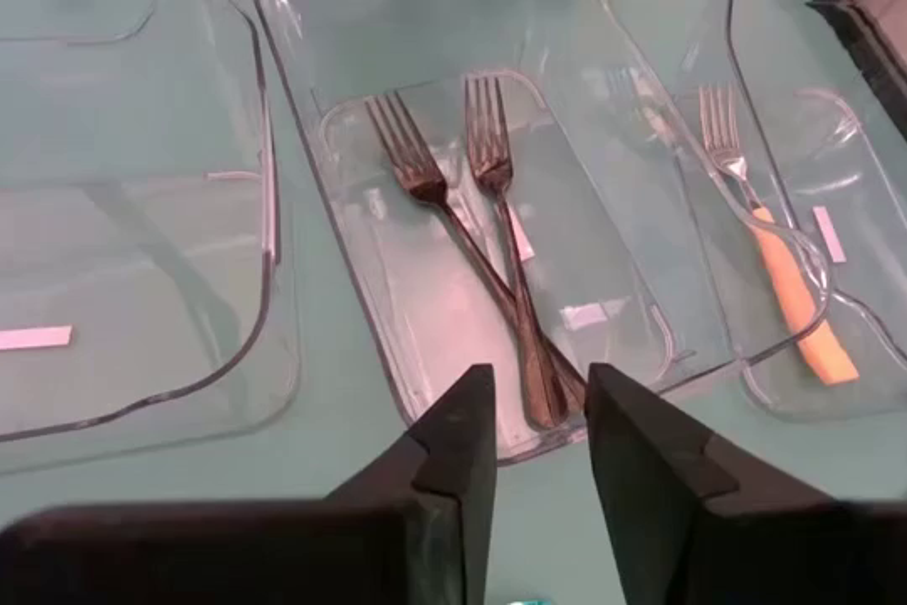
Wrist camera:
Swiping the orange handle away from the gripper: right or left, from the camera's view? Right
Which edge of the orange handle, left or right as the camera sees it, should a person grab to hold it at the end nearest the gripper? Left
